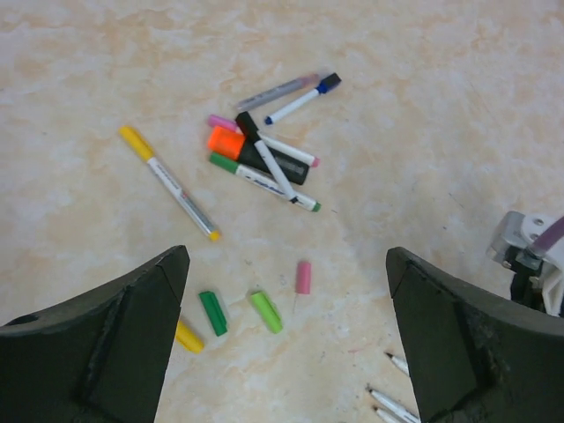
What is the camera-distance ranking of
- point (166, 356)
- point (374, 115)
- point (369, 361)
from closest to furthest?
point (166, 356) → point (369, 361) → point (374, 115)

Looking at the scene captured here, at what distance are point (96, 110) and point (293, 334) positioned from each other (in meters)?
0.29

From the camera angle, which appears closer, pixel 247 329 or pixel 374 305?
pixel 247 329

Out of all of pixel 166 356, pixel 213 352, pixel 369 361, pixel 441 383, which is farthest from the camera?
pixel 369 361

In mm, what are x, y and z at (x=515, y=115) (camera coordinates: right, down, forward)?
(307, -130, 455)

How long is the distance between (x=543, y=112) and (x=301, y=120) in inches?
13.68

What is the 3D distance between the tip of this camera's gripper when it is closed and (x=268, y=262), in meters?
0.19

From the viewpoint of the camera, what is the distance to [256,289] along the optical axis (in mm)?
332

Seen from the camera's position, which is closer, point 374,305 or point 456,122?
point 374,305

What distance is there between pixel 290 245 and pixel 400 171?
158 millimetres

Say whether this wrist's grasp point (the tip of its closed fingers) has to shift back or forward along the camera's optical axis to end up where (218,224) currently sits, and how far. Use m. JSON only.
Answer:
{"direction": "forward", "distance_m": 0.189}

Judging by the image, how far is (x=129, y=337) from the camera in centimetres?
9.5

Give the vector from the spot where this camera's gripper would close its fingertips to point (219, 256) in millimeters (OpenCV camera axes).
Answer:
(-65, 23, 182)

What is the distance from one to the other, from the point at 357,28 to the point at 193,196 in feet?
0.97

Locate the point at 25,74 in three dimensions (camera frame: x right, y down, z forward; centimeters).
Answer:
(-25.5, -13.4, 33.2)

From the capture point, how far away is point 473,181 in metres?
0.42

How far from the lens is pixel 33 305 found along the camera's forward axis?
28.9cm

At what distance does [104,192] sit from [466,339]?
325 millimetres

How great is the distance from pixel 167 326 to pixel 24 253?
0.25 m

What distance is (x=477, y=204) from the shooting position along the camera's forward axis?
1.342 feet

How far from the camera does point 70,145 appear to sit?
325mm

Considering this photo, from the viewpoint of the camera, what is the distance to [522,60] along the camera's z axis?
0.48 m

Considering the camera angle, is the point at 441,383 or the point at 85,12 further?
the point at 85,12

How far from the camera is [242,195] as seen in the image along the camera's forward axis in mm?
350

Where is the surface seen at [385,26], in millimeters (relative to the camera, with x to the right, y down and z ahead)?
(128, -240, 442)

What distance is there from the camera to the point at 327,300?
0.34m

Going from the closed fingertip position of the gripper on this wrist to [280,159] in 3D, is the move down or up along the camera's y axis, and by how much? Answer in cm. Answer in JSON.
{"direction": "up", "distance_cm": 7.2}
